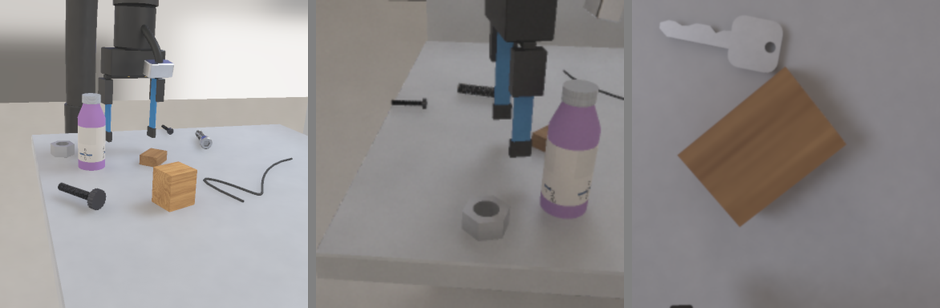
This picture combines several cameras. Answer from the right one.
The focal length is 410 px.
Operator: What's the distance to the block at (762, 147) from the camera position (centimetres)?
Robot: about 14.2 cm
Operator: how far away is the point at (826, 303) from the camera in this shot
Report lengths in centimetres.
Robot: about 17.2 cm
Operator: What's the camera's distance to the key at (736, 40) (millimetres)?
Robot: about 150 mm
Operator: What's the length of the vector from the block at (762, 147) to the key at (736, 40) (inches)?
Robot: about 1.6 in
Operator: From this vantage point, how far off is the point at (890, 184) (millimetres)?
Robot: about 162 mm
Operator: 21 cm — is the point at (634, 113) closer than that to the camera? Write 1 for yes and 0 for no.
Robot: 1
